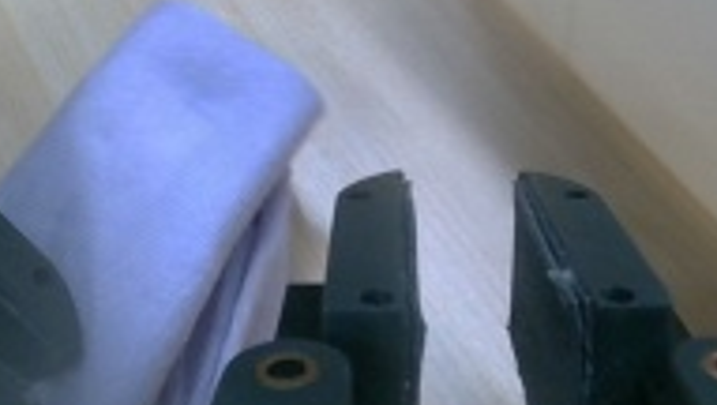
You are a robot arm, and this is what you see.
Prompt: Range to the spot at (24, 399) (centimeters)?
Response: Approximately 10.0 centimeters.

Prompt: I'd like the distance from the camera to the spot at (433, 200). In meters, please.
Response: Approximately 0.155 meters.

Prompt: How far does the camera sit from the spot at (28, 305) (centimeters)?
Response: Approximately 10.5 centimeters.

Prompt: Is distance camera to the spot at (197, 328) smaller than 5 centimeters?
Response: No.

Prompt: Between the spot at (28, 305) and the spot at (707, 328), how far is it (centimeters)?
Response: Approximately 10.5 centimeters.

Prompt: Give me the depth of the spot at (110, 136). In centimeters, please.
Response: Approximately 12.8 centimeters.

